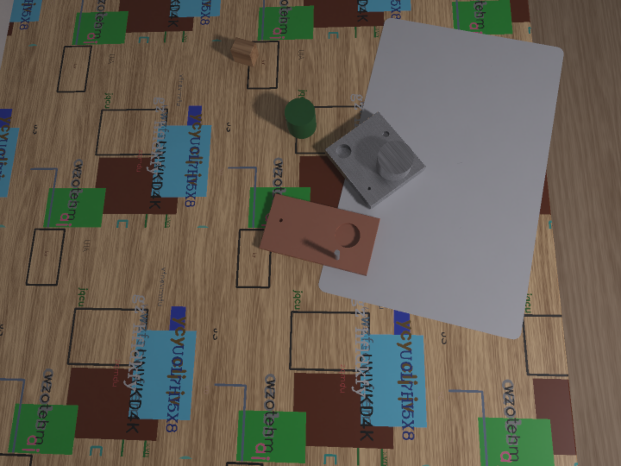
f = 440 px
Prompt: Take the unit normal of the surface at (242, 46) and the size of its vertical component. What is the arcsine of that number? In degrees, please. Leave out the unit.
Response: 90

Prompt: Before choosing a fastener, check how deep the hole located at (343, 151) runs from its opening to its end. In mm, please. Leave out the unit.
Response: 10

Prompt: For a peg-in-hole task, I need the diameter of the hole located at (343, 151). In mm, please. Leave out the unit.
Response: 20

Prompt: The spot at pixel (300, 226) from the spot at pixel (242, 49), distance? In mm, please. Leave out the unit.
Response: 259

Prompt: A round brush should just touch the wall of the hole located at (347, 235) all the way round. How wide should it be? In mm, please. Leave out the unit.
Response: 32

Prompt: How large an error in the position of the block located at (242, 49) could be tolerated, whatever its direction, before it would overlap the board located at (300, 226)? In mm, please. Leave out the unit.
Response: 195

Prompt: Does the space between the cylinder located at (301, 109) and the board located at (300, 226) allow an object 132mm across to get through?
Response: No.

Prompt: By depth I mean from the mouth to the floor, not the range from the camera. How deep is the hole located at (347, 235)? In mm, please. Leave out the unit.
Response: 6

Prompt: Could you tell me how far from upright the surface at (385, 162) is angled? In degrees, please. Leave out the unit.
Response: 89

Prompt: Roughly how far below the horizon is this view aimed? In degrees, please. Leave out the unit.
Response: 77

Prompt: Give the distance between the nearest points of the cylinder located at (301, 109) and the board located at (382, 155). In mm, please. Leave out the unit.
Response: 33

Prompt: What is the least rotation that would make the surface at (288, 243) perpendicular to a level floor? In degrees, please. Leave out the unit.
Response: 90

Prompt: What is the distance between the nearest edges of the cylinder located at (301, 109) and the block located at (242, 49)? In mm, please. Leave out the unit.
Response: 96

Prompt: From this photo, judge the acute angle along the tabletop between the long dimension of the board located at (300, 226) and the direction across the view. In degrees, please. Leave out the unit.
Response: 15

